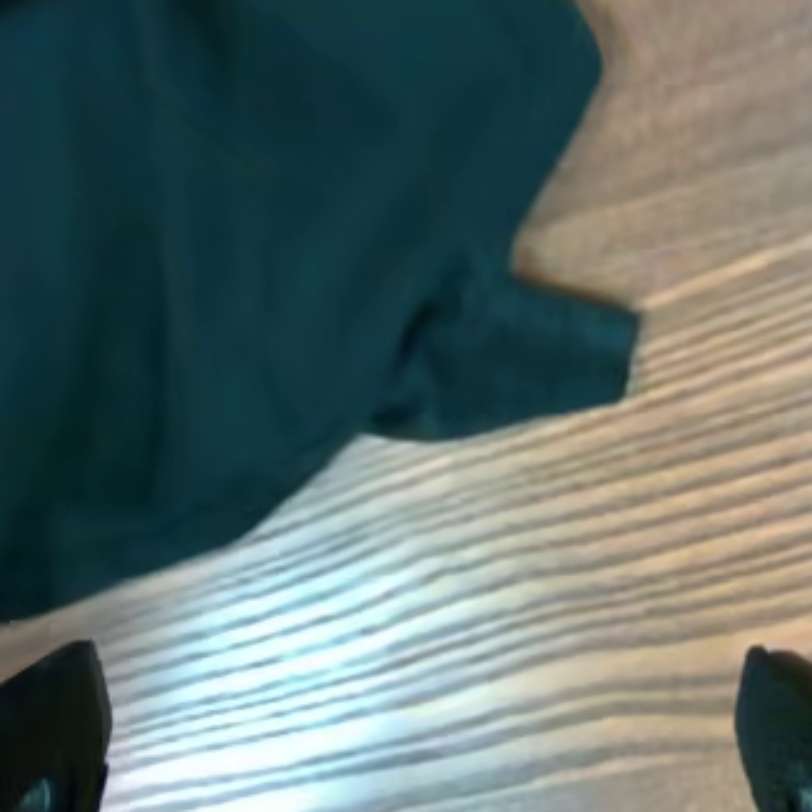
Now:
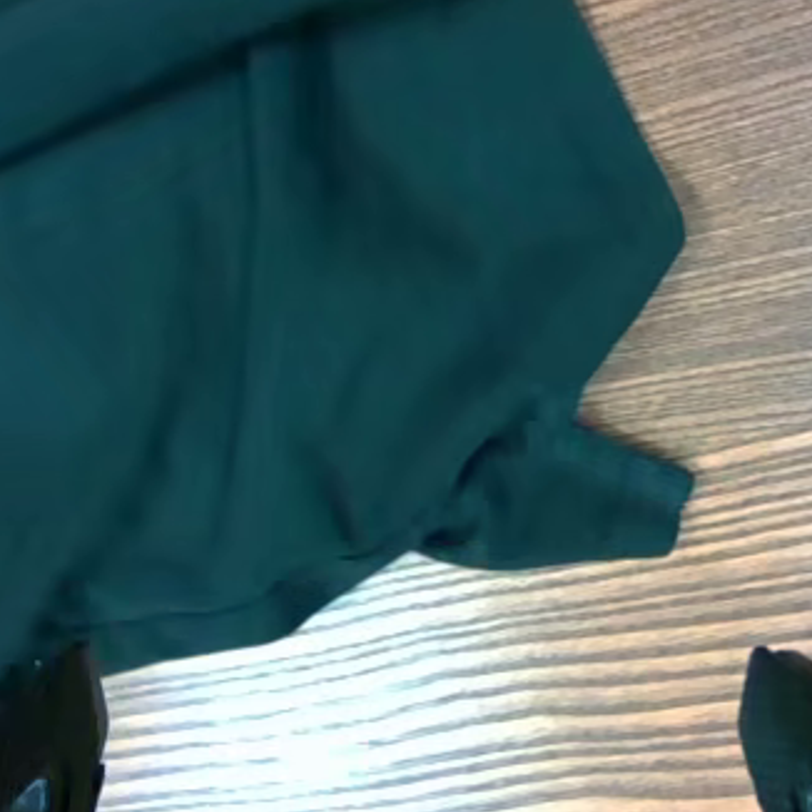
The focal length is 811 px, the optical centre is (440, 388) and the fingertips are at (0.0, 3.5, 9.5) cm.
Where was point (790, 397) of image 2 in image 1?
[736, 219]
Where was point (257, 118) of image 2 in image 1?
out of view
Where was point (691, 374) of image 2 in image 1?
[629, 208]
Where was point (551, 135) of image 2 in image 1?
out of view
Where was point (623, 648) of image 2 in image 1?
[597, 503]
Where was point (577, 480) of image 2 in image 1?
[519, 337]
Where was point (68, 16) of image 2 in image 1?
out of view
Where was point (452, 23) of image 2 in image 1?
out of view
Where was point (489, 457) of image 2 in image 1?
[427, 326]
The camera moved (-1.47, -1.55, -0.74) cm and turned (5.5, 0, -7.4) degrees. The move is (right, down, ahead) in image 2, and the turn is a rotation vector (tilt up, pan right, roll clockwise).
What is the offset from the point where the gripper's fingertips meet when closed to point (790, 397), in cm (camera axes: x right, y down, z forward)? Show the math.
Match in image 1: (736, 219)
Lens distortion: small
Corrected for the turn = (736, 219) rotated by (-5.5, 0, 7.4) degrees = (746, 337)
Shift in y = 337 − 397 = -60 px
Pixels from centre = 337 − 388 = -51 px
Depth = (focal length × move down − pixels from centre × move ahead) / shift = (811 × (-1.55) − (-51) × (-0.74)) / (-60) = (-1257.05 − 37.74) / (-60) = -1294.79 / (-60) = 21.6 cm
Right of the camera = (x − centre x) × depth / focal length = (790 − 440) × 21.6 / 811 = 9.3 cm
Down from the camera = (y − centre y) × depth / focal length = (397 − 388) × 21.6 / 811 = 0.2 cm
Offset = (right, down, depth) − fingertips = (9.3, 0.2, 21.6) − (0.0, 3.5, 9.5) = (9.3, -3.3, 12.1) cm
Between the fingers? no
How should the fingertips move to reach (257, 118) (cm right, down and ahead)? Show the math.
Match in image 1: out of view, so can't triangulate
Depth by eye ≈ 23.4 cm
Right of the camera = (x − centre x) × depth / focal length = (257 − 440) × 23.4 / 811 = -5.3 cm
Down from the camera = (y − centre y) × depth / focal length = (118 − 388) × 23.4 / 811 = -7.8 cm
Offset = (right, down, depth) − fingertips = (-5.3, -7.8, 23.4) − (0.0, 3.5, 9.5) = (-5.3, -11.3, 13.9) cm
Between the fingers? no
